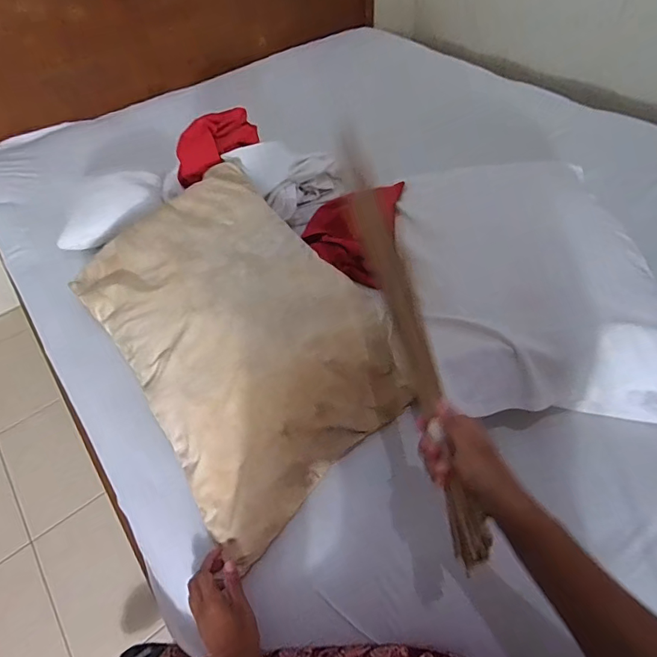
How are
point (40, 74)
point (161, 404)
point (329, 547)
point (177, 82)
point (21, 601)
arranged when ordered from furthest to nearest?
1. point (177, 82)
2. point (40, 74)
3. point (21, 601)
4. point (161, 404)
5. point (329, 547)

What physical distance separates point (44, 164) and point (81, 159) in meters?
0.096

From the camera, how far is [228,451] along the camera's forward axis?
1.900 feet

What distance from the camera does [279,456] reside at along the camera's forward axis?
584 mm

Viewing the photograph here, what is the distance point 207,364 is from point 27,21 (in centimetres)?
130.3

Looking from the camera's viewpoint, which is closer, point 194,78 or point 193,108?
point 193,108

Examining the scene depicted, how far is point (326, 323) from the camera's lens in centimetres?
66.1

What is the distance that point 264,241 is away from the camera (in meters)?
0.747

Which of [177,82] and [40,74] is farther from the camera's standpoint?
[177,82]

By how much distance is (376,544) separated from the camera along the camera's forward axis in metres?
0.574

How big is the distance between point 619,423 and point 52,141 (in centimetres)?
157.0

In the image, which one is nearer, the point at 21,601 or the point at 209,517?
the point at 209,517

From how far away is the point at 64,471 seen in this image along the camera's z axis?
1351 millimetres

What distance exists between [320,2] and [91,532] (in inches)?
79.45

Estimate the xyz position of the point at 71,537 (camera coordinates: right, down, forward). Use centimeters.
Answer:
(-73.1, 59.5, 122.8)

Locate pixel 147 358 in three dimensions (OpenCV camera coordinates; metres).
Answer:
(-0.285, 0.048, 0.683)

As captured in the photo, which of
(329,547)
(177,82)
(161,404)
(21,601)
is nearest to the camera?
(329,547)

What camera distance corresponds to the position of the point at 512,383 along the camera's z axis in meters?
0.583

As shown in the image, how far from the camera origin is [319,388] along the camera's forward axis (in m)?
0.613

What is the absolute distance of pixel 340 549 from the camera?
569 millimetres

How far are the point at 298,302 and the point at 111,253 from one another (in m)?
0.425

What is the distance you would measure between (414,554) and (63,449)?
4.175 ft

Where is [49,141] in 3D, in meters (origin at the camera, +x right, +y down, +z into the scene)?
(-0.831, -0.553, 1.306)
